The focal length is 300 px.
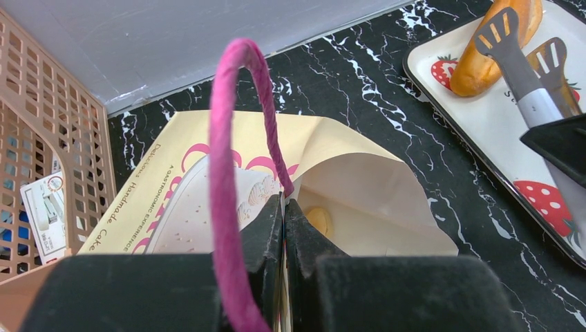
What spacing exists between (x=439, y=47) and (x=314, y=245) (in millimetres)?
456

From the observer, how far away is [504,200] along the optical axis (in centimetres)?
33.9

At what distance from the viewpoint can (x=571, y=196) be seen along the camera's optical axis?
0.621ft

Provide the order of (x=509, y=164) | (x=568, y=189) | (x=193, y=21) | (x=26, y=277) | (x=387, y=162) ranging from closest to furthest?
(x=387, y=162) → (x=568, y=189) → (x=26, y=277) → (x=509, y=164) → (x=193, y=21)

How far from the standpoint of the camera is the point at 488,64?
0.36 meters

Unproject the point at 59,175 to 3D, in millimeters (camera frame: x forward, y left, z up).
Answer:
(335, 260, -7)

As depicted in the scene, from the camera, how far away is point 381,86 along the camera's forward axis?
42.6cm

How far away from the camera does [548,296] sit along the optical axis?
0.30 metres

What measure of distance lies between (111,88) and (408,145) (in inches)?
17.15

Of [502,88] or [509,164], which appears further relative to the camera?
[502,88]

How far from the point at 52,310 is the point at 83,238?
1.090 ft

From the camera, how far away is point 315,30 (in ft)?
1.58

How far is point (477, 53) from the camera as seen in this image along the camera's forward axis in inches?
14.40

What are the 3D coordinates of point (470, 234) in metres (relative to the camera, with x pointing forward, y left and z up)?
(0.328, -0.203, -0.072)

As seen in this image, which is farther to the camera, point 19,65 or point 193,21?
point 193,21

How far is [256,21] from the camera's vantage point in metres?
0.44

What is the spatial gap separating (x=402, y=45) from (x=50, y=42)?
0.48 m

